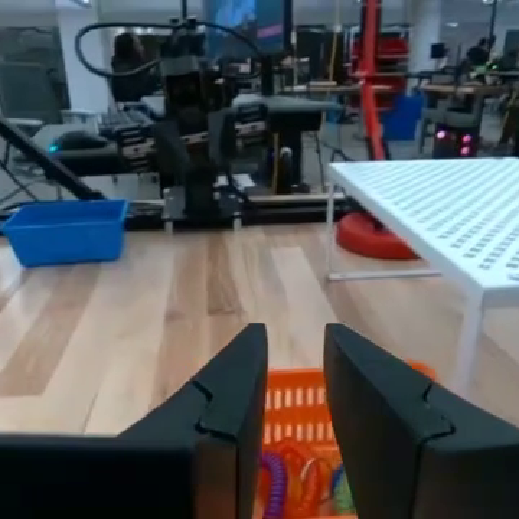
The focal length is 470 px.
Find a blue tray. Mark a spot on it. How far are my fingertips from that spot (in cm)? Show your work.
Where the fingertips would meet: at (297, 343), depth ≈ 10.9 cm
Blue tray: at (59, 232), depth ≈ 59.4 cm
Ahead = object depth − fingertip depth = 59.4 − 10.9 = 48.5 cm
Right of the fingertips ≈ -25.4 cm
Down from the fingertips ≈ -5.7 cm
Distance = √(ahead² + right² + down²) = √(48.5² + (-25.4)² + (-5.7)²) = 55.0 cm
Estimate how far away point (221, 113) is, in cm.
54.1
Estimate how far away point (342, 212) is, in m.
0.767
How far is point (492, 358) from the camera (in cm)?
41.3
